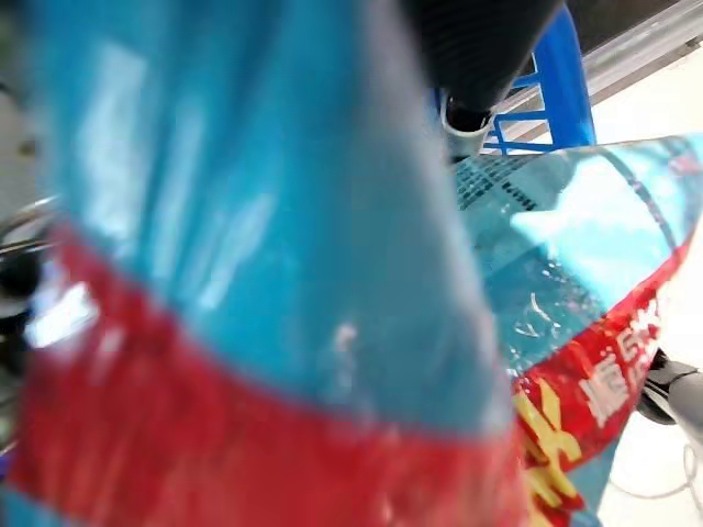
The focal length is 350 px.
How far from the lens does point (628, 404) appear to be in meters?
0.099

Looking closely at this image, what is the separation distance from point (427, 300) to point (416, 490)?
0.069 metres

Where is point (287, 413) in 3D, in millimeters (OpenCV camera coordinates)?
(-22, 61, 158)

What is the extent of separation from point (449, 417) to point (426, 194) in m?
0.080

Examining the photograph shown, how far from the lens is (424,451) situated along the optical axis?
125mm

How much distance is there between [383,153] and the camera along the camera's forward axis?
0.453 feet

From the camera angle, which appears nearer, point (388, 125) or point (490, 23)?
point (490, 23)

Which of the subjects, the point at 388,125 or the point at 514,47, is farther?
the point at 388,125

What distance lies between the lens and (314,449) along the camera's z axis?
0.493 ft

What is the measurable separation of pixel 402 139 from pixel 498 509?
0.131 m

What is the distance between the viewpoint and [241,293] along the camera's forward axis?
178 mm

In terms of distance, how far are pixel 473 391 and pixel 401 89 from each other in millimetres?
113

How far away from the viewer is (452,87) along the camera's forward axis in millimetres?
73

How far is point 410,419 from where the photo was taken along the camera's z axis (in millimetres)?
130

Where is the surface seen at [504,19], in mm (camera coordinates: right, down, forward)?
(29, -45, 60)

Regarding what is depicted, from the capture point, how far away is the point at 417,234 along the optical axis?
0.131 m
